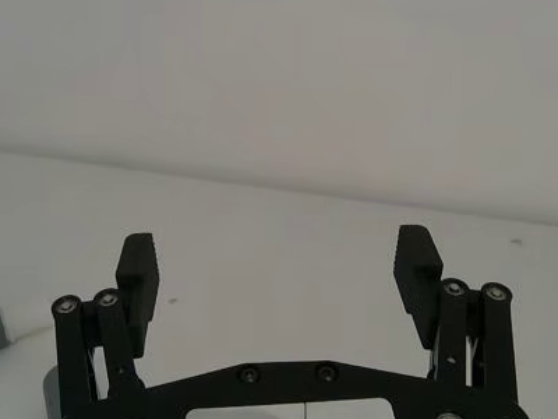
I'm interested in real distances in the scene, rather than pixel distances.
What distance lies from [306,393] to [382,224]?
339 millimetres

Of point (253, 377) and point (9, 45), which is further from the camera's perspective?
point (9, 45)

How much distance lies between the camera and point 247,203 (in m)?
0.45

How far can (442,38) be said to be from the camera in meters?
0.41

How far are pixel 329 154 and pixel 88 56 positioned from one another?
0.23 meters

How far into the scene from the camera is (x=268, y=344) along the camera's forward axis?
1.086ft

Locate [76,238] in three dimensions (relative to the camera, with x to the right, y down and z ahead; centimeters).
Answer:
(-14.8, 2.1, 39.4)

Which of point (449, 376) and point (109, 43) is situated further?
point (109, 43)

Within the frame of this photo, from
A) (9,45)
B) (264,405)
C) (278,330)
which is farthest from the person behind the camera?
(9,45)

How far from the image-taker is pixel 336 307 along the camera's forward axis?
0.36m

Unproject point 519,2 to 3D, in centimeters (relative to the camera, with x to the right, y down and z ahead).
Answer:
(17.0, -14.6, 38.7)

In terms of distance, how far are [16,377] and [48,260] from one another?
9.7cm

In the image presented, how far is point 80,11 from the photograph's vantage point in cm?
44.6

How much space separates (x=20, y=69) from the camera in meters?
0.48

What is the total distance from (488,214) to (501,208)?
1.1cm

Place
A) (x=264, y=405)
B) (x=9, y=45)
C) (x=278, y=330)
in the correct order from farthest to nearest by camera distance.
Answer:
(x=9, y=45), (x=278, y=330), (x=264, y=405)

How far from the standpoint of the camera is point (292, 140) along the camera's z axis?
1.564ft

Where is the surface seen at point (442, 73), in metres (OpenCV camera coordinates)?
(0.126, -0.105, 0.423)

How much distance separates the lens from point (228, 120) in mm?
477

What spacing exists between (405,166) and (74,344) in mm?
376

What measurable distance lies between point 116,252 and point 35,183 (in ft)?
0.39

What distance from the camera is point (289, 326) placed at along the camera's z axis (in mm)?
344

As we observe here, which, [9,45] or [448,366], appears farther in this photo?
[9,45]
